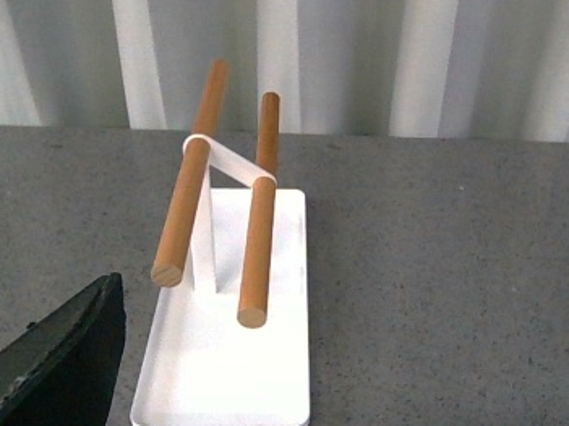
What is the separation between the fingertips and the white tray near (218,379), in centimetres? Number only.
34.3

